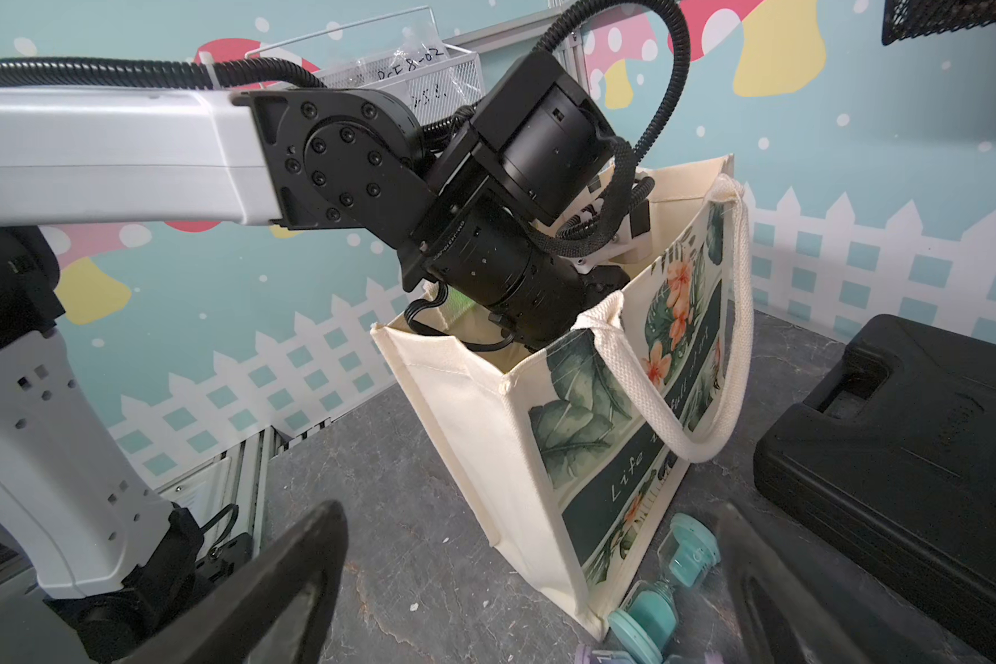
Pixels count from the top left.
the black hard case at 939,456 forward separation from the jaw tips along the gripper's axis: 0.151 m.
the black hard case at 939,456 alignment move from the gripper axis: Right: 0.304 m; down: 0.130 m.
